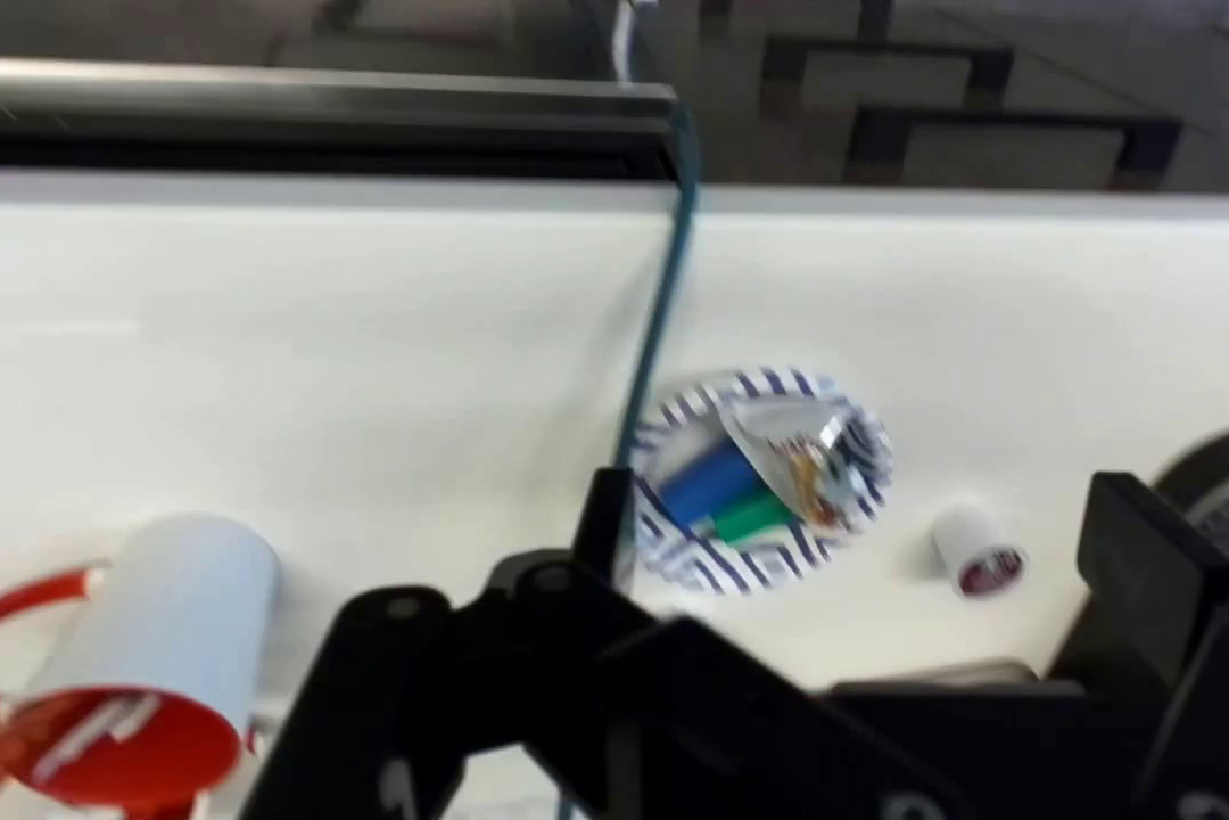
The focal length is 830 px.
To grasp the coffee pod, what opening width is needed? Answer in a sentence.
The width of the coffee pod is 3.9 cm.
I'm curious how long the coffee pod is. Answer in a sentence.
The estimated length of the coffee pod is 5.8 cm.
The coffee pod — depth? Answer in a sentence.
The coffee pod is at a depth of 48.8 cm.
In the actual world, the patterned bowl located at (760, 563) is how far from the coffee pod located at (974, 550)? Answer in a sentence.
From the patterned bowl to the coffee pod it is 12.6 cm.
